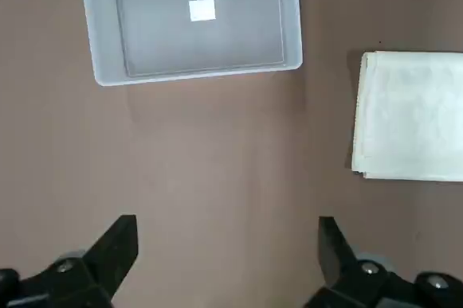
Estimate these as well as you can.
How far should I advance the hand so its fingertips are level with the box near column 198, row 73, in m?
0.350 metres from the fingertips.
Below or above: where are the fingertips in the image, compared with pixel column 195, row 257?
In the image, the fingertips are above pixel column 195, row 257.
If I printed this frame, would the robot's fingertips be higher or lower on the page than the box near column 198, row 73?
In the frame, the robot's fingertips appear lower than the box near column 198, row 73.
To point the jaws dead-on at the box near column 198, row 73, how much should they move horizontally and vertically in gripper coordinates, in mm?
Move the gripper 74 millimetres left and 83 millimetres up.
